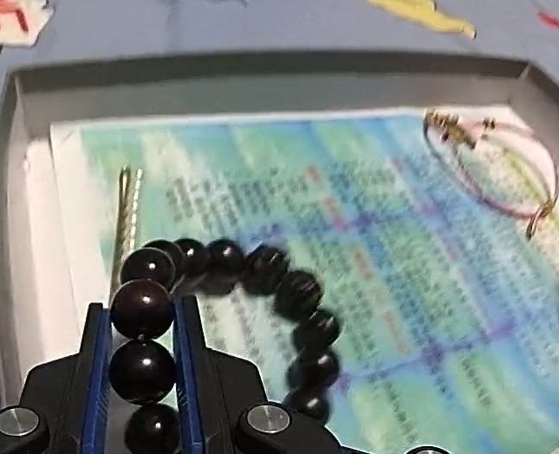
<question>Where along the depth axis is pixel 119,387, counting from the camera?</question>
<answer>10.6 cm</answer>
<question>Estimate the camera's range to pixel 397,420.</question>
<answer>16.3 cm</answer>
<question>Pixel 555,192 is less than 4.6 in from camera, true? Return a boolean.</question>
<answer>False</answer>
